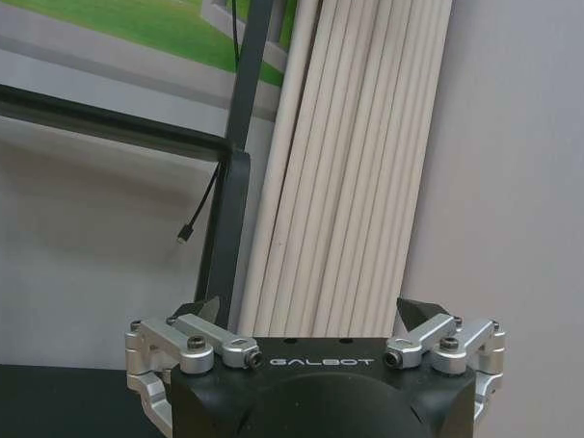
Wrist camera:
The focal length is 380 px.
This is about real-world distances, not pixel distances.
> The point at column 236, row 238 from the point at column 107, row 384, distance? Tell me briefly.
Around 435 millimetres, point to point.
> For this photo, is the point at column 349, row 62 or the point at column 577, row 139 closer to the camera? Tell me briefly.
The point at column 577, row 139 is closest.
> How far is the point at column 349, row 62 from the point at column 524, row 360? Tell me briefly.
~637 millimetres
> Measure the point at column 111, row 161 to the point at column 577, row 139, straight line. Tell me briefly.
I get 846 millimetres.
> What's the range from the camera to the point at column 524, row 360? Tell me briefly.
Looks like 611 millimetres.
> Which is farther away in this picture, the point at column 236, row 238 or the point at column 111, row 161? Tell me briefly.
The point at column 111, row 161 is more distant.
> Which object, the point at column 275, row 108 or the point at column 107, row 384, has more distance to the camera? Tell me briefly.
The more distant is the point at column 275, row 108.
